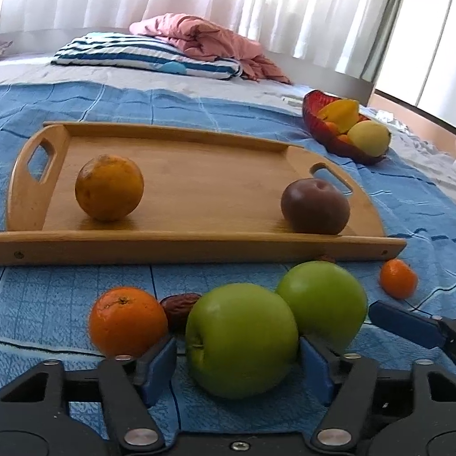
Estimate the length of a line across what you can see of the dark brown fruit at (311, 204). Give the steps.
True size ≈ 6.5 cm
Edges: (280, 202), (350, 207)
Apparent size = √((350 − 280)² + (207 − 202)²) = 70 px
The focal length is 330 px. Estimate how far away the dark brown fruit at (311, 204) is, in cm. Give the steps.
Depth = focal length × true size ÷ apparent size = 330 × 6.5 ÷ 70 = 30.6 cm
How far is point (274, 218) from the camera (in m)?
0.317
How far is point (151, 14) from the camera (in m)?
1.252
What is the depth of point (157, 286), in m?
0.216
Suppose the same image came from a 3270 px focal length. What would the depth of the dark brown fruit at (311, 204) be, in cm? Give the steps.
Depth = focal length × true size ÷ apparent size = 3270 × 6.5 ÷ 70 = 303.6 cm
